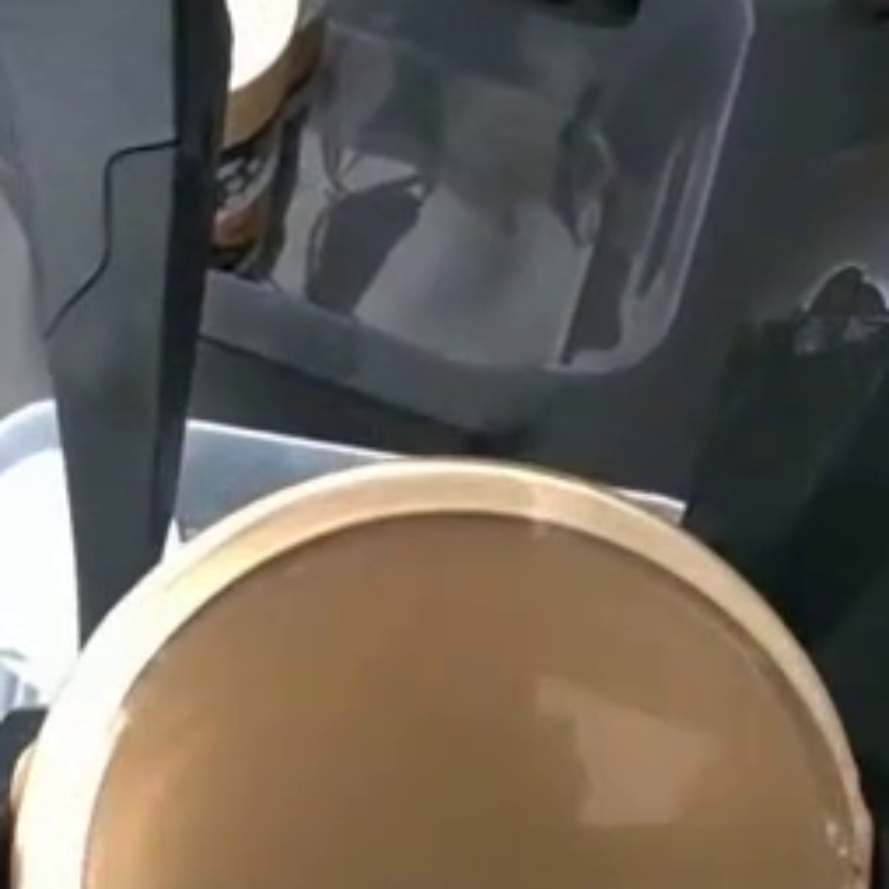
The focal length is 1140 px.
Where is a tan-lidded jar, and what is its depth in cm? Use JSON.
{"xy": [442, 845], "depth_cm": 8.0}
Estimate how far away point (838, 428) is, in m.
0.107
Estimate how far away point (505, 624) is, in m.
0.080
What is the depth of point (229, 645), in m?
0.080
